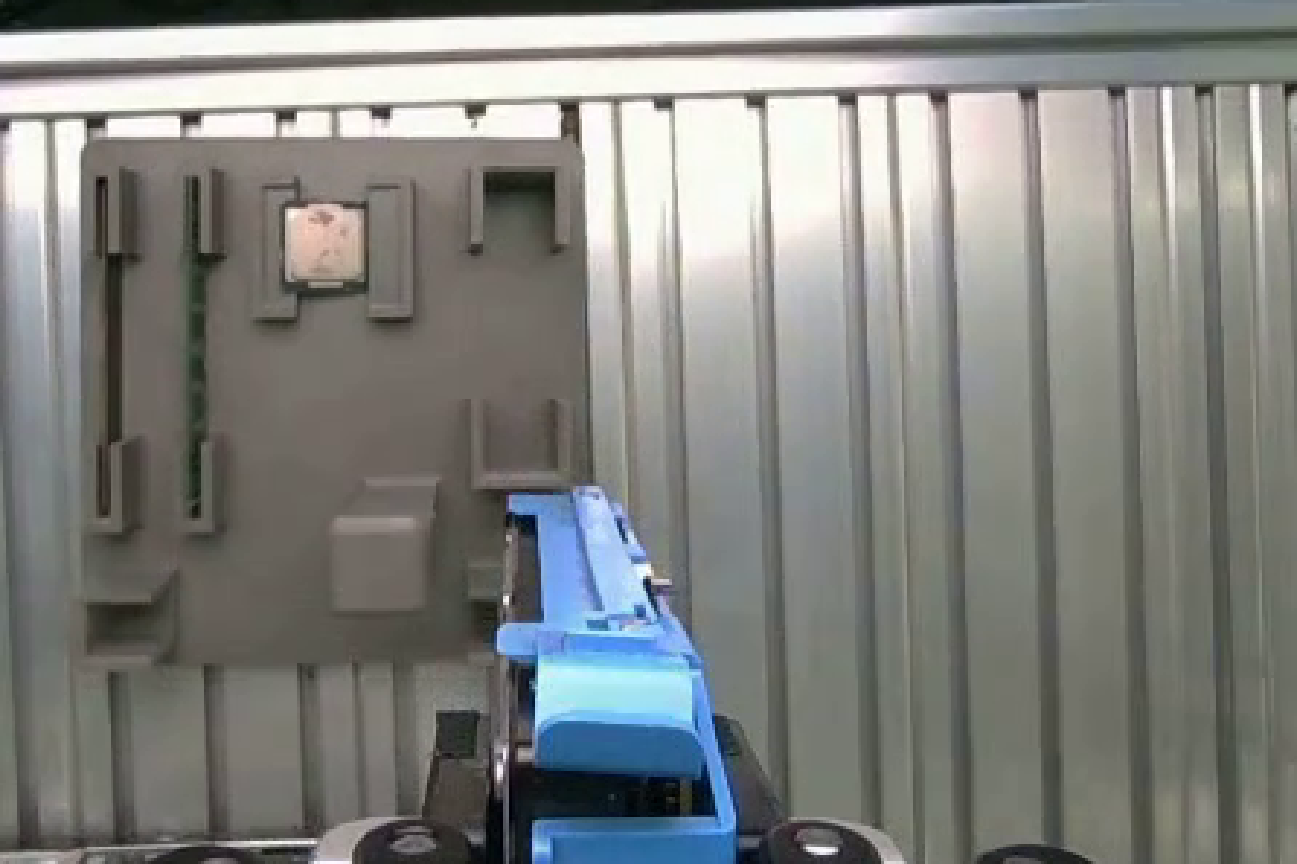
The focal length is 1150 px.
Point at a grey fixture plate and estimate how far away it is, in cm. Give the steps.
Position in the image: (330, 484)
Edge pixels: (328, 138), (328, 664)
Size in the image = 664 − 138 = 526 px
Actual size ≈ 21.9 cm
Depth = focal length × actual size / size in the image = 1150 × 21.9 / 526 = 47.9 cm
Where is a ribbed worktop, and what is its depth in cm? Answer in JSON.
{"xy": [996, 484], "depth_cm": 49.8}
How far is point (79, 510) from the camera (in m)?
0.483
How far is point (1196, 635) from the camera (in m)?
0.502
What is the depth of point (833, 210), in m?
0.494
